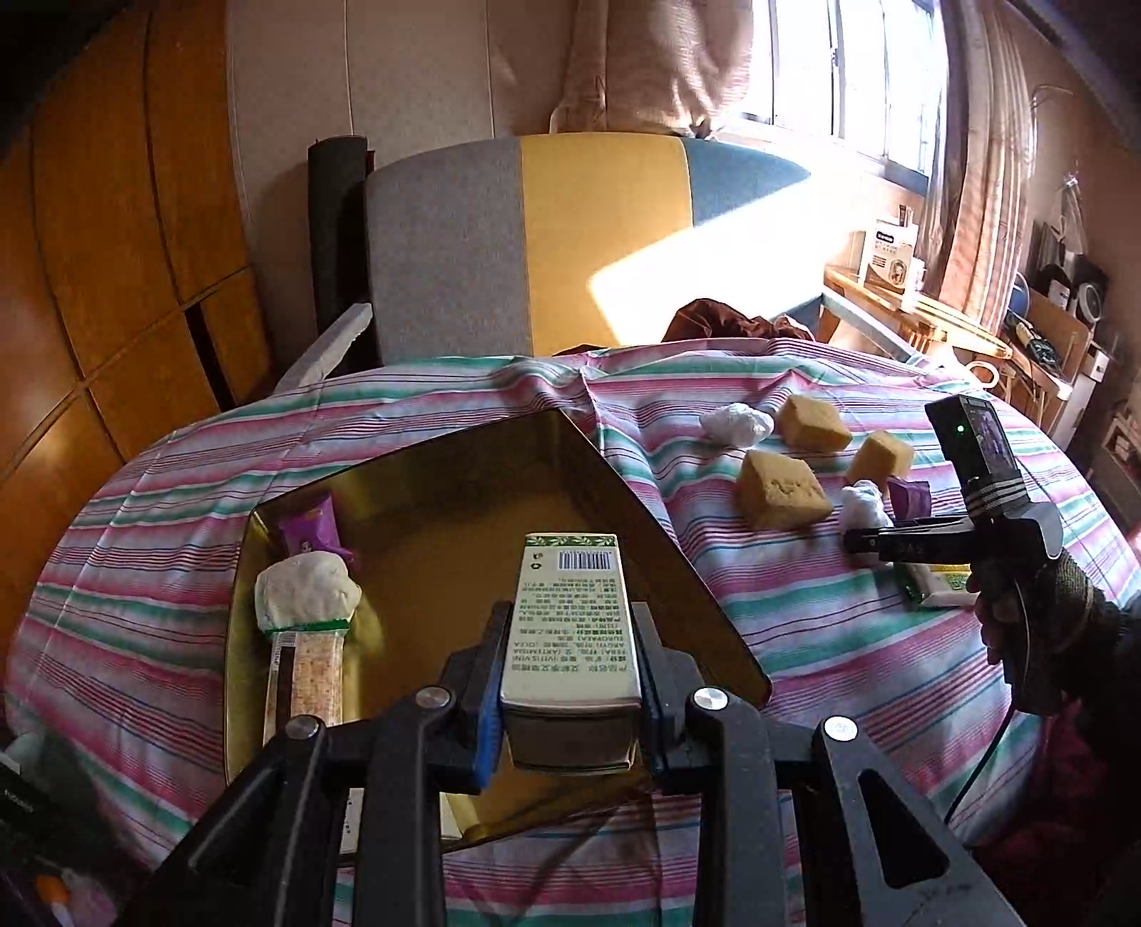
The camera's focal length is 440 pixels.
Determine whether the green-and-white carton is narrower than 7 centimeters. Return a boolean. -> True
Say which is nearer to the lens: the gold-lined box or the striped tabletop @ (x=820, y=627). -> The striped tabletop.
